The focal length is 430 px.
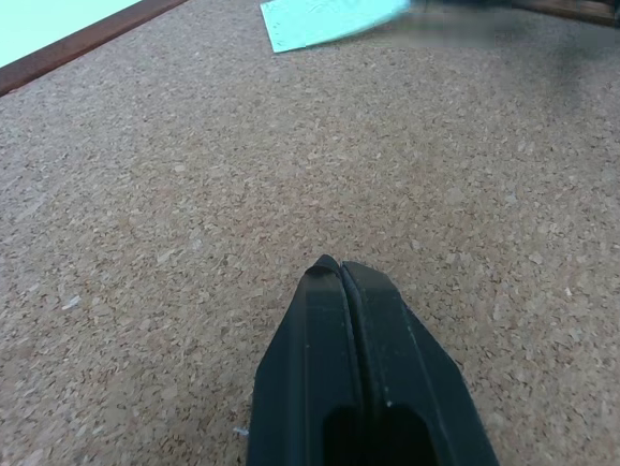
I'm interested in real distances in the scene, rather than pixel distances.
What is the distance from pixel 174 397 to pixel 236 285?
0.031 metres

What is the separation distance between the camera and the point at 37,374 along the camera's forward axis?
93 millimetres

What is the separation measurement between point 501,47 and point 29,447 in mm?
216

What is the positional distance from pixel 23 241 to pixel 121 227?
29 millimetres

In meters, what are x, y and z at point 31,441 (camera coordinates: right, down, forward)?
(-0.057, 0.043, 0.084)

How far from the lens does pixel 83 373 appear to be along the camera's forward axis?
93 millimetres

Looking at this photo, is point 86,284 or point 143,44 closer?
point 86,284

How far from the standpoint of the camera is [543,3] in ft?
0.684

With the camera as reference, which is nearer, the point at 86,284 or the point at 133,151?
the point at 86,284

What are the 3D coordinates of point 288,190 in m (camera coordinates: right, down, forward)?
(-0.007, -0.013, 0.131)

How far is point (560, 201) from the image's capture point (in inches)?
4.92

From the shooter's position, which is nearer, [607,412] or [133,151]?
[607,412]

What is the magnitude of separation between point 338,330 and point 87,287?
0.239ft

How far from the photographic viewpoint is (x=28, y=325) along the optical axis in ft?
0.333

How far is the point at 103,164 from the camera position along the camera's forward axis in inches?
5.58

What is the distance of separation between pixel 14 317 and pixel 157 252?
3.8 centimetres

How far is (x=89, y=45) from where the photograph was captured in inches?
7.85

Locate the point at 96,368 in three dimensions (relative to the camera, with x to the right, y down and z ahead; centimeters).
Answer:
(-4.9, 3.1, 9.4)

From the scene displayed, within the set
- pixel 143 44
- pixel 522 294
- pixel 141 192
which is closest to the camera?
pixel 522 294

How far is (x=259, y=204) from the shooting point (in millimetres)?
127

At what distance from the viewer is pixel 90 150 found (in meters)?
0.147

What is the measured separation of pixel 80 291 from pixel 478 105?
0.147 metres

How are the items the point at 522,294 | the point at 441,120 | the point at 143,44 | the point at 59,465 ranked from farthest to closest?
the point at 143,44
the point at 441,120
the point at 522,294
the point at 59,465
